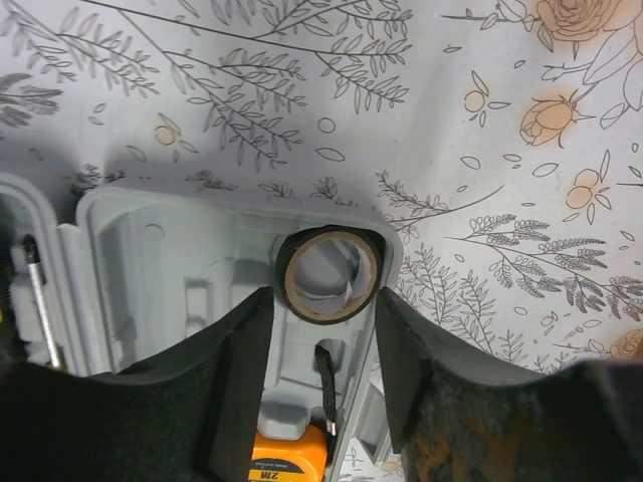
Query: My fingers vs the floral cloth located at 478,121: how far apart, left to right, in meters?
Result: Right by 0.059 meters.
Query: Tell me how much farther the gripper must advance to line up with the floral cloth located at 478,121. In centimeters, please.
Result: 5.0 centimeters.
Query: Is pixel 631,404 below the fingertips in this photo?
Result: Yes.
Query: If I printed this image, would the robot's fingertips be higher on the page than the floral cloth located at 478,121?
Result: No.
